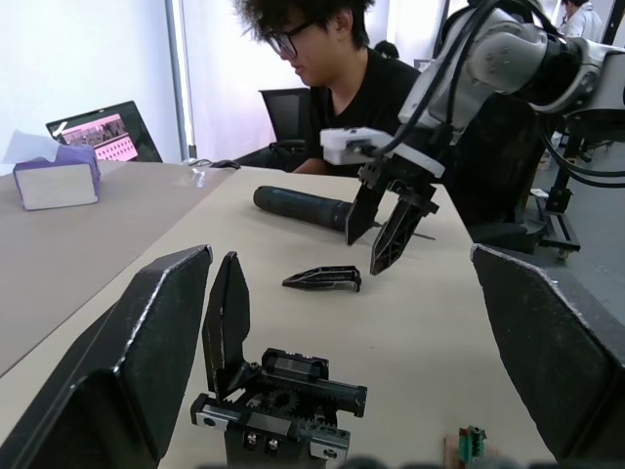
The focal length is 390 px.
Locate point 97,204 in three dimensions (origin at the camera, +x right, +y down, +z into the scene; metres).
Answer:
(-0.327, -0.040, 0.590)

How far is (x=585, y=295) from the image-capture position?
2.71 inches

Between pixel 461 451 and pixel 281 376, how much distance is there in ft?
0.38

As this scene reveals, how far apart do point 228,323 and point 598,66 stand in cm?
33.7

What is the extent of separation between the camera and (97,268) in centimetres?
42.1

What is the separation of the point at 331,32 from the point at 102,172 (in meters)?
0.54

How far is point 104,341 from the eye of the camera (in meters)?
0.06

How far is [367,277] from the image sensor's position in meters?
0.41

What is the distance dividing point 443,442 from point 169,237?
384 millimetres

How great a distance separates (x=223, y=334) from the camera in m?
0.17

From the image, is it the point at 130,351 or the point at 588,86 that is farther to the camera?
the point at 588,86

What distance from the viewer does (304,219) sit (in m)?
0.53

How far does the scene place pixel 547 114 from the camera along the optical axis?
341 mm

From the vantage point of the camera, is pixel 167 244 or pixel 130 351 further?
pixel 167 244

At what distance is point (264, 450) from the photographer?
172 millimetres

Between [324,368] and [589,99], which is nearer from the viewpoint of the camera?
[324,368]

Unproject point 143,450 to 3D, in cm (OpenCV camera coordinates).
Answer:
(-2.9, 3.8, 6.6)
